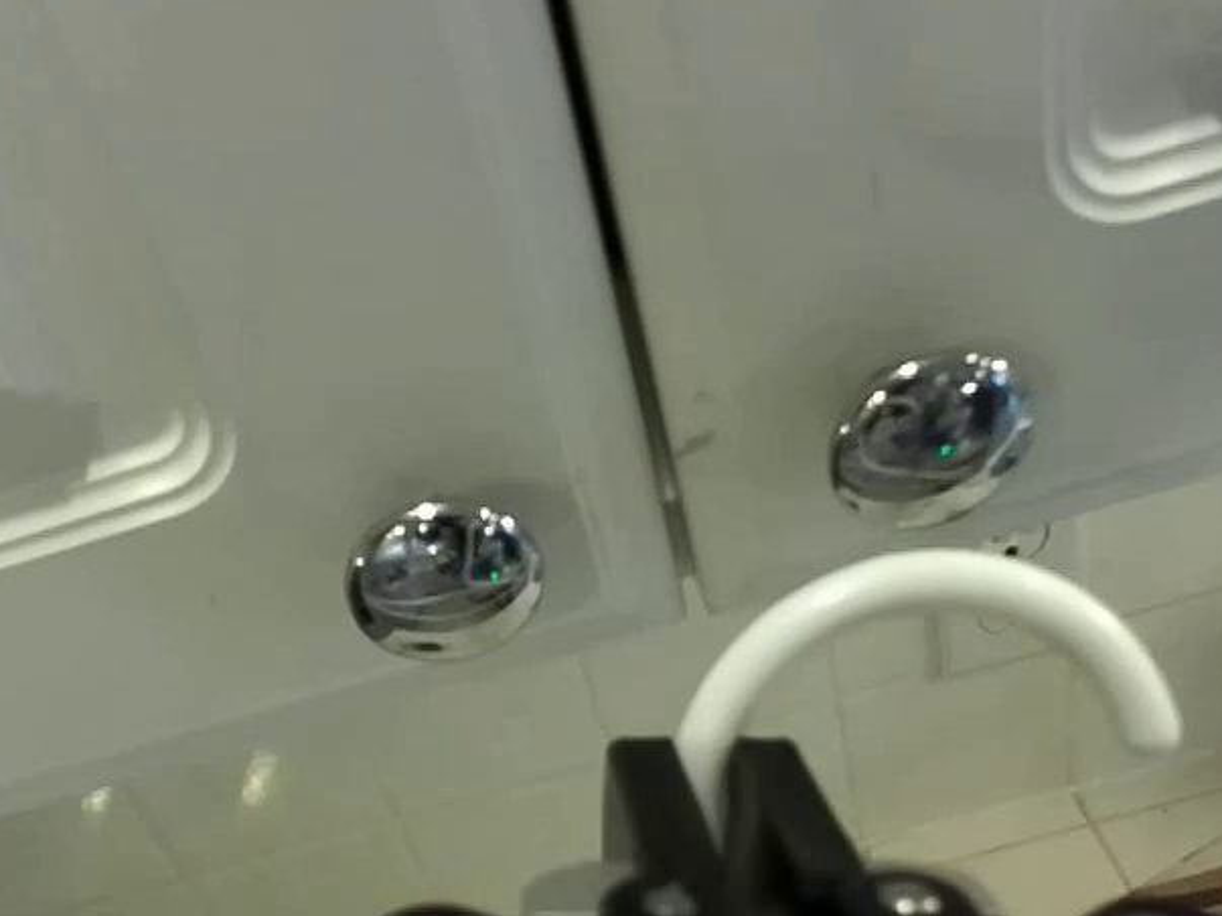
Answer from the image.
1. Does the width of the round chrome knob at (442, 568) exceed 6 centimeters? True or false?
False.
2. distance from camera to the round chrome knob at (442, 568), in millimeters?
It's about 231 millimeters away.
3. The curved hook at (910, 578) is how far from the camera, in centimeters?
It's 17.0 centimeters away.
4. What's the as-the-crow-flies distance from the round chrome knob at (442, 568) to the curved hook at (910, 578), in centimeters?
Close to 8.1 centimeters.
